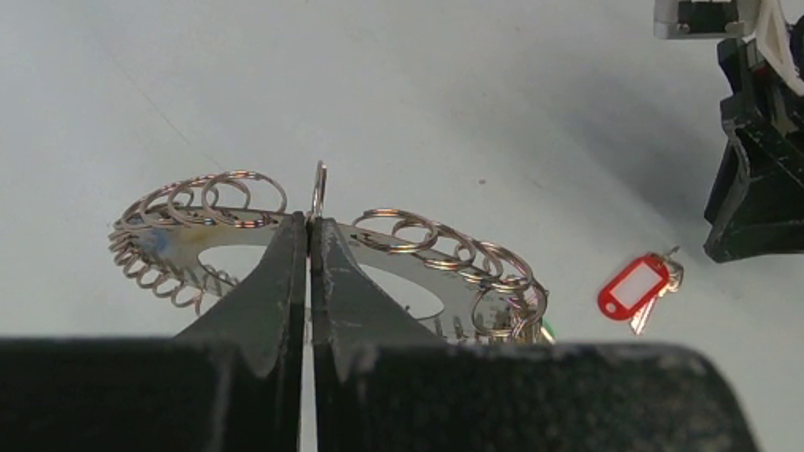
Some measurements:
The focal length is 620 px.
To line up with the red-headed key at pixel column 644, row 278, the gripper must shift right.
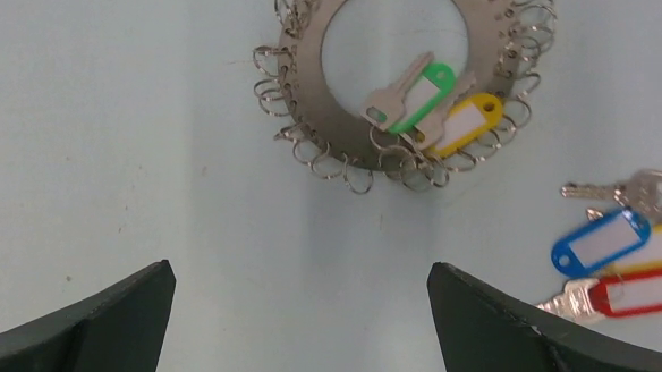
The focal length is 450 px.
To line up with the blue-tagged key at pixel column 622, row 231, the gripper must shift right.
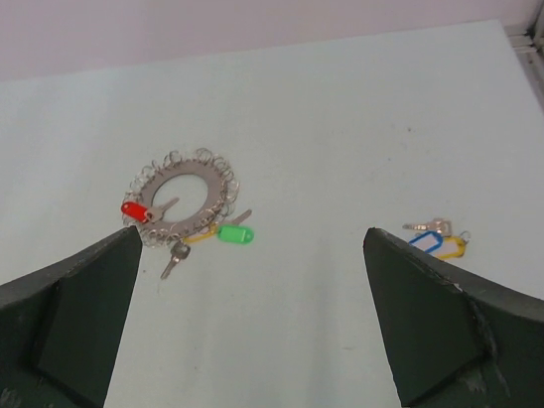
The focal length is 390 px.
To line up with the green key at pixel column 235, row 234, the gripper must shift left.
